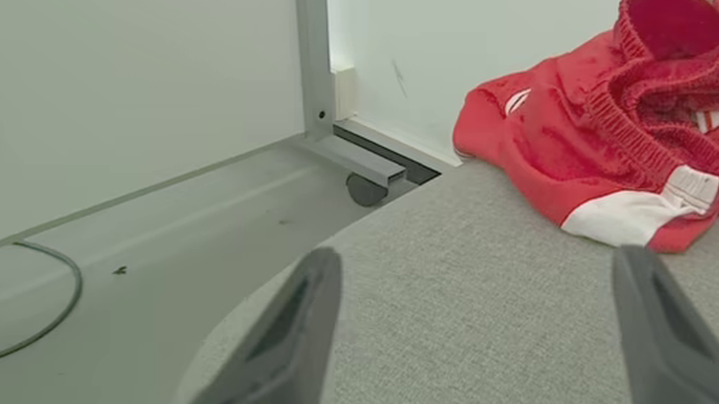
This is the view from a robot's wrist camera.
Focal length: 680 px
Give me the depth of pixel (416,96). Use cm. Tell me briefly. Approximately 108.3cm.
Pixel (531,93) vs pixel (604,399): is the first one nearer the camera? no
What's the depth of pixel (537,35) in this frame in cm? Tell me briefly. 88.9cm from the camera.
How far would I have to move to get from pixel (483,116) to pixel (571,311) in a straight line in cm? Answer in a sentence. It's about 21.0cm.
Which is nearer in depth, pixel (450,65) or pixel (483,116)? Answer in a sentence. That would be pixel (483,116).
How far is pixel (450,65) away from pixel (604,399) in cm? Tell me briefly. Roughly 80.3cm.
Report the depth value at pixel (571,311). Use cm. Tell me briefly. Approximately 30.8cm.
